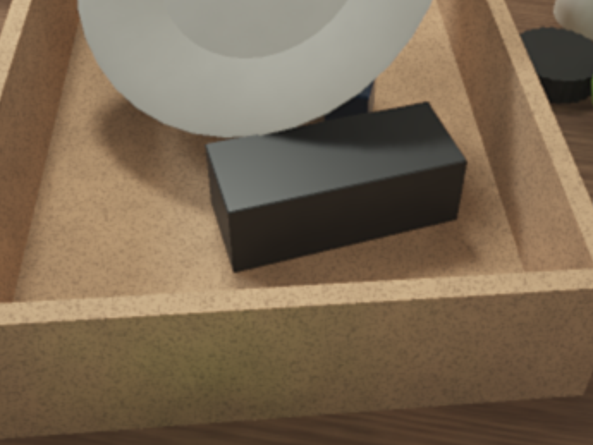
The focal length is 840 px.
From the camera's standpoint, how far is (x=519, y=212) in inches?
16.10

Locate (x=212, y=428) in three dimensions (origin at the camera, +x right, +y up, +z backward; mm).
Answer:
(-34, -85, -358)

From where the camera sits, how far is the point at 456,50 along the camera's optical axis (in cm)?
52.3

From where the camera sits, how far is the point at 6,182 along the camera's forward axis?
0.394 meters

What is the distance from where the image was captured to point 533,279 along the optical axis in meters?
0.312

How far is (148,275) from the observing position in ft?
1.344

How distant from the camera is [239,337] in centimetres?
31.7

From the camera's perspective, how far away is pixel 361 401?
13.99 inches

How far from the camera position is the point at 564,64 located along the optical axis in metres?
0.499

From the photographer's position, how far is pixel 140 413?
35.0 centimetres
